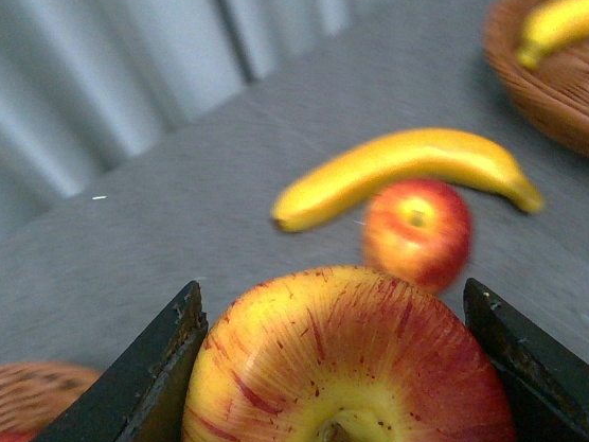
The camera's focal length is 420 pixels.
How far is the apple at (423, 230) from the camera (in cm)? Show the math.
Real size ≈ 6.4 cm
Edges: (366, 207), (469, 250)
Size in the image = √((469 − 366)² + (250 − 207)²) = 112 px
Depth = focal length × real size / size in the image = 420 × 6.4 / 112 = 24.0 cm
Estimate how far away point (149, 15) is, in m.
0.434
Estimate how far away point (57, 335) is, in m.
0.335
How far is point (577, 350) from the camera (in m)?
0.241
